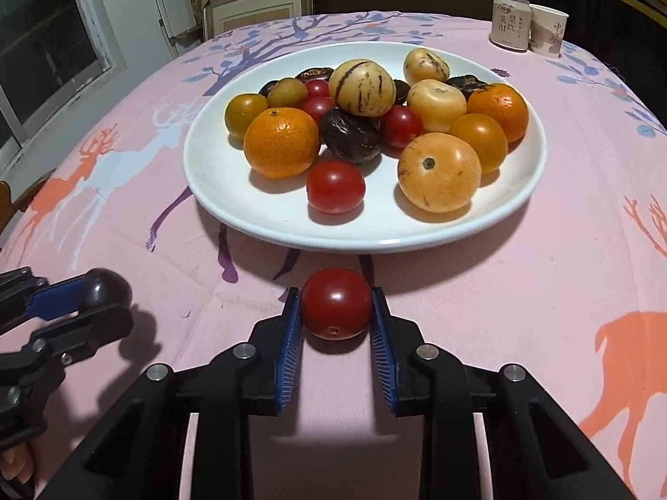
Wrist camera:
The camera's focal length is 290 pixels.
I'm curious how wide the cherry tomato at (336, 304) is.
Approximately 0.028 metres

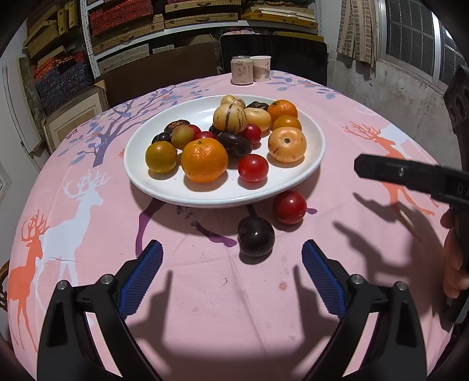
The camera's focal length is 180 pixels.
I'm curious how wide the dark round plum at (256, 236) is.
Approximately 0.027 metres

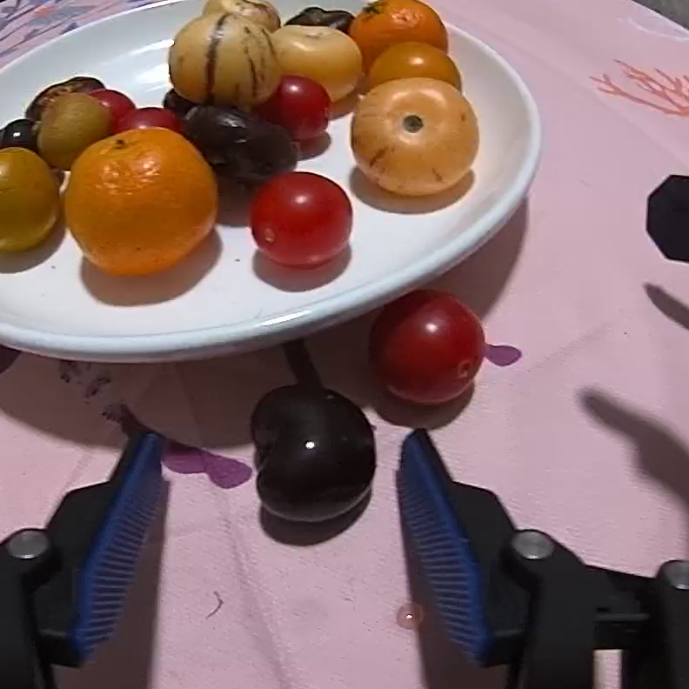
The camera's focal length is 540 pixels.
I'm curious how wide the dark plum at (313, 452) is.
Approximately 0.026 metres

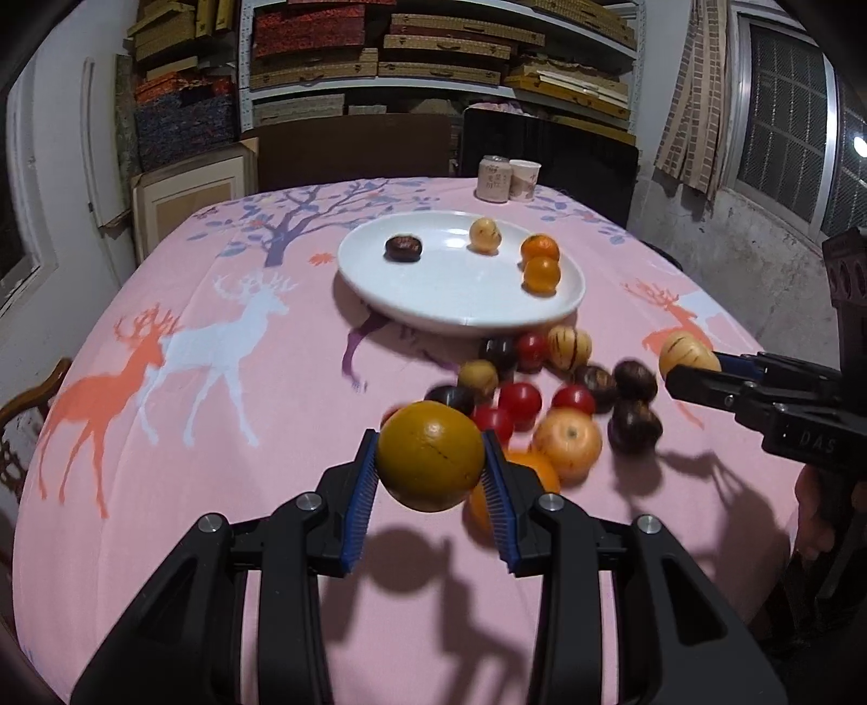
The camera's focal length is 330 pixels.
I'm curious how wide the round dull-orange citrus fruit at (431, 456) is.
Approximately 0.035 metres

